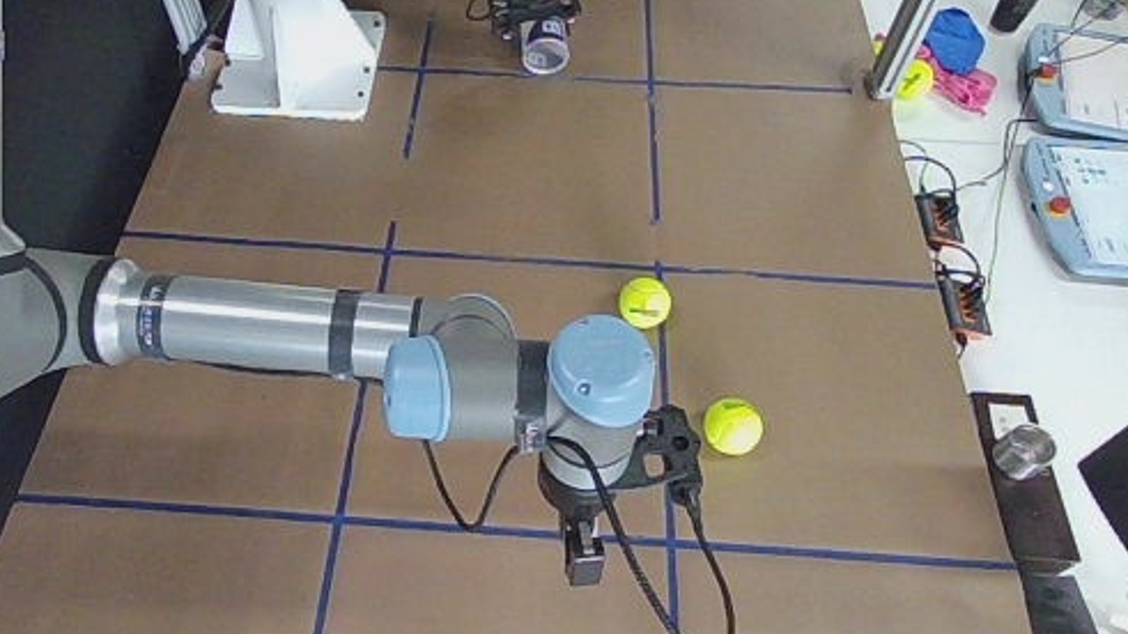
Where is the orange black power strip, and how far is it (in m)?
(938, 212), 1.382 m
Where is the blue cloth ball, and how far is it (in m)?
(954, 37), 1.670 m
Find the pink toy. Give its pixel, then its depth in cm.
(972, 90), 157.5 cm
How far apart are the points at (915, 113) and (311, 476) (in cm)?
125.6
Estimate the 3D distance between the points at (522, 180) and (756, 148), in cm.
38.8
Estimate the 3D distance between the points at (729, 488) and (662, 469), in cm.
38.6
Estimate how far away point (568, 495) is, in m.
0.704
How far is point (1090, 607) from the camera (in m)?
1.039
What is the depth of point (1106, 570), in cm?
108.7
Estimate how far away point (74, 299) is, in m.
0.707
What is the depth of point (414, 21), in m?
1.560
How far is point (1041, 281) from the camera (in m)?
1.353
